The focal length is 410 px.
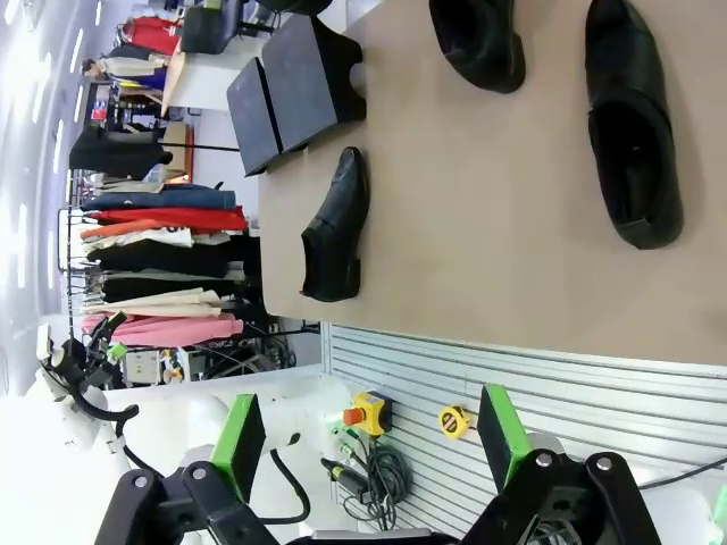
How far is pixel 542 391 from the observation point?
0.590m

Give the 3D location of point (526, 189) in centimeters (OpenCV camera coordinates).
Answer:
(19.3, -10.7, 45.4)

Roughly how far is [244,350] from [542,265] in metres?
3.522

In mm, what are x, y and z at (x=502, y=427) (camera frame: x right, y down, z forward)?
(41, 44, 112)

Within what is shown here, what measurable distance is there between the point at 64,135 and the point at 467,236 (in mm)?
6907

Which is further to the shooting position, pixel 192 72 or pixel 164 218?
pixel 192 72

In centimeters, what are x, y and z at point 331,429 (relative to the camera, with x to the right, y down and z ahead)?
(-7.6, 36.1, 94.7)

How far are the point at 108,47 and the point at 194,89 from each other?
4.272m

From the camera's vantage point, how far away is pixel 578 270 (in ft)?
1.330

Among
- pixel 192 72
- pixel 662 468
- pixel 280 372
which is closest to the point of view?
pixel 662 468

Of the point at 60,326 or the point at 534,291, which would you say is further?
the point at 60,326

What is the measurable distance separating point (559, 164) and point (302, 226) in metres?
0.609

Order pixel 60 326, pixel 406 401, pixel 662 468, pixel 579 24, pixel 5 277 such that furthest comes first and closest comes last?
pixel 60 326 → pixel 5 277 → pixel 406 401 → pixel 662 468 → pixel 579 24

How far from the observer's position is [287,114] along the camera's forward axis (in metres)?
0.780

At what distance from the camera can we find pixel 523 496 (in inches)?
3.37

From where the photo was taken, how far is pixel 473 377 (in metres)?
0.708

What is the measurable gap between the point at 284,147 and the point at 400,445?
2.302 feet

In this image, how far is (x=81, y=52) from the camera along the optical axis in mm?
4822

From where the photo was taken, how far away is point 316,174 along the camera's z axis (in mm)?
853

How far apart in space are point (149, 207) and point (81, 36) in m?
5.856

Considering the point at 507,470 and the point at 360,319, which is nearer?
the point at 507,470

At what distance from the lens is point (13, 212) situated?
378.4cm

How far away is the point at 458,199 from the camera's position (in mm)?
544
